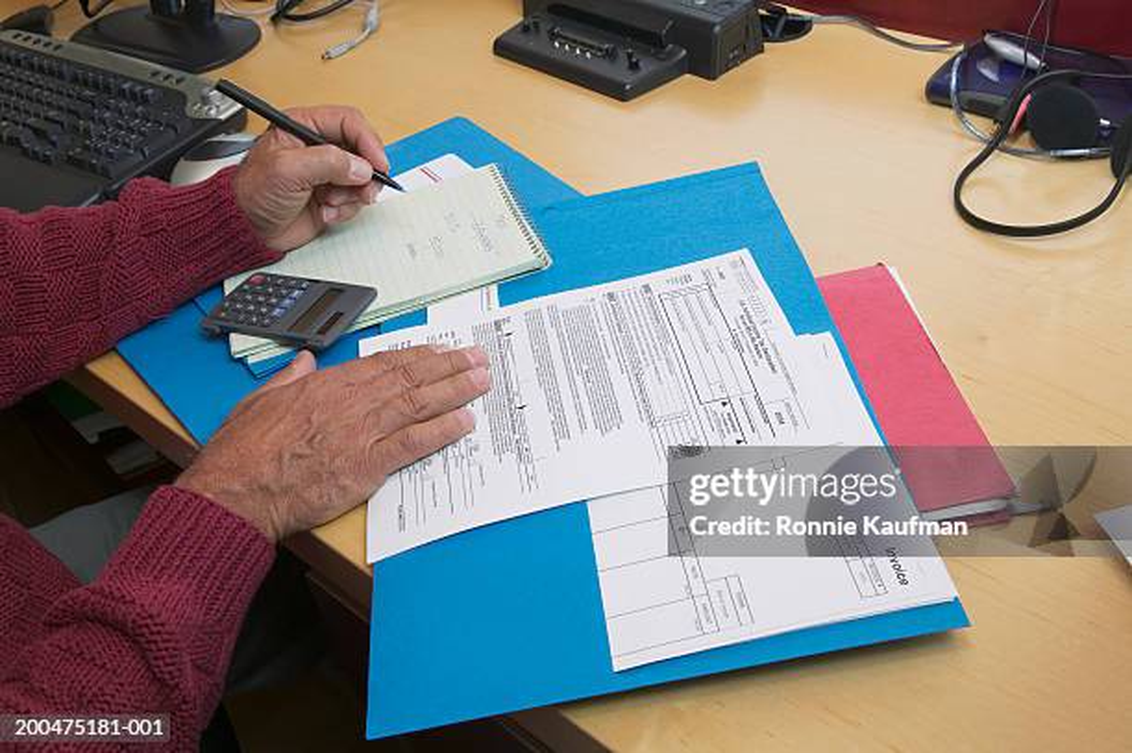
1. quick check: the red file folder at 916,398 or the pen at 287,123 closer to cam?
red file folder
2. does the printed form at 602,398 sit closer to the lens than the spiral notepad at 420,246 does
Yes
3. Give me the depth of the knit sweater cuff at 193,563. In mm, please. A rough figure will do. Digits only.
791
4. Is the separation between the blue file folder at 533,563 and the camera under 1000 millimetres?
Yes
